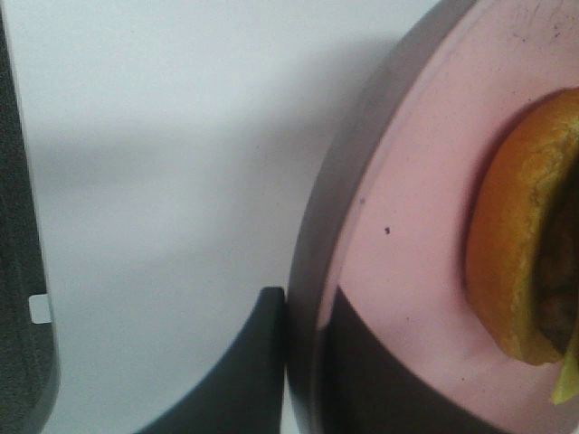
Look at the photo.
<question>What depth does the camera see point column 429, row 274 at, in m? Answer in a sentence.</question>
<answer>From the lens, point column 429, row 274 is about 0.142 meters away.</answer>
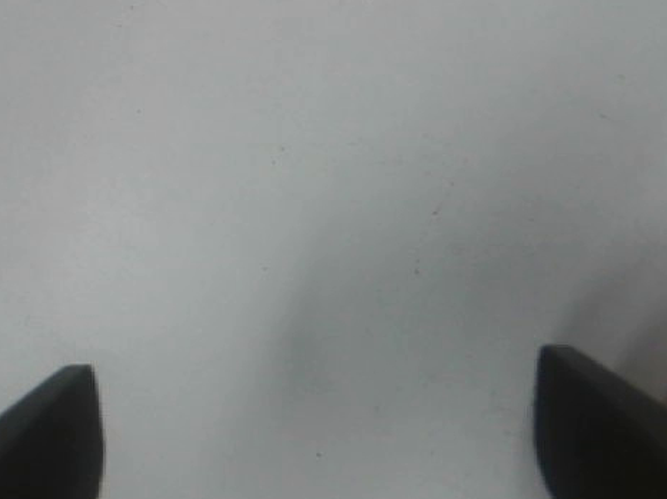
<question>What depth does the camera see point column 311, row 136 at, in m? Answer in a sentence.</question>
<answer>From the lens, point column 311, row 136 is about 0.239 meters away.</answer>
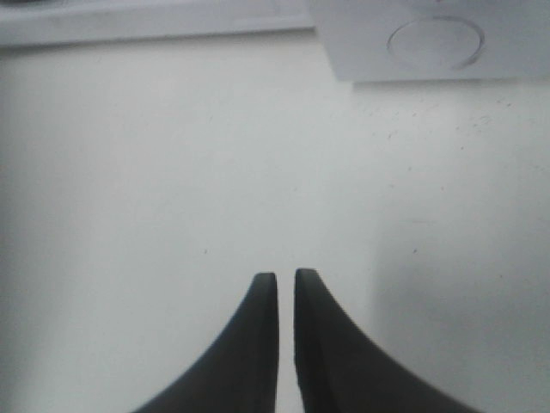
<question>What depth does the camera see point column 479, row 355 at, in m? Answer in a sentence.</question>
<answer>From the lens, point column 479, row 355 is about 0.170 meters away.</answer>
